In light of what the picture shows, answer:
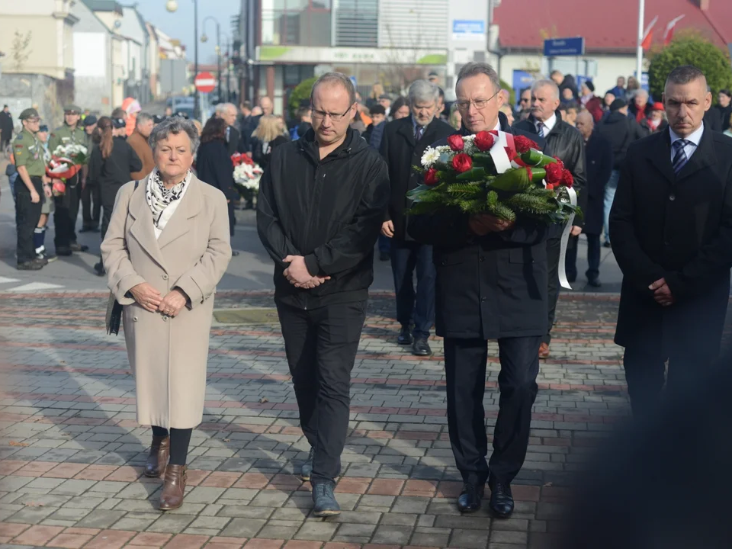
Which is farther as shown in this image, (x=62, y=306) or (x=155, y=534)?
(x=62, y=306)

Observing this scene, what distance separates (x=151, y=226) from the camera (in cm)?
554

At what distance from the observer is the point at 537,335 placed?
5337 mm

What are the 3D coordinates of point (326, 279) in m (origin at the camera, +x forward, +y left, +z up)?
(5.49, 0.20, -0.03)

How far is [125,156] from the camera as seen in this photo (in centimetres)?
1375

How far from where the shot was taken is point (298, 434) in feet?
22.3

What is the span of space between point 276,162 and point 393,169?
11.4 ft

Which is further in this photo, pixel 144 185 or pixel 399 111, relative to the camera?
pixel 399 111

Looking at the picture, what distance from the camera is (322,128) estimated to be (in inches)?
218

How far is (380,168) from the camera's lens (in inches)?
221

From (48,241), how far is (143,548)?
13146mm

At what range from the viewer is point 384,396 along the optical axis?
7.69 m

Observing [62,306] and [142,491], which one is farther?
[62,306]

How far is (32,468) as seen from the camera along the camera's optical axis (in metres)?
6.13

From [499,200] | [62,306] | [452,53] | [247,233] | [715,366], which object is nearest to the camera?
[715,366]

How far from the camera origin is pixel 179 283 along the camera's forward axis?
18.0 ft

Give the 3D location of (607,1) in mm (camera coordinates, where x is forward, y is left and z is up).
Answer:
(55331, -12662, 14303)

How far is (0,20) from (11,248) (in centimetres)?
1391

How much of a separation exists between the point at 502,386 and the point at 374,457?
4.10 feet

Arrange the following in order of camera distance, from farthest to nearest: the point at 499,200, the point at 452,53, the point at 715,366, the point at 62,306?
the point at 452,53 → the point at 62,306 → the point at 499,200 → the point at 715,366

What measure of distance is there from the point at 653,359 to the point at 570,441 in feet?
3.60

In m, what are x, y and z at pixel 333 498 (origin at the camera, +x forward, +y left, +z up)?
(5.30, 0.16, -1.13)

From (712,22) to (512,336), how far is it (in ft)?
168
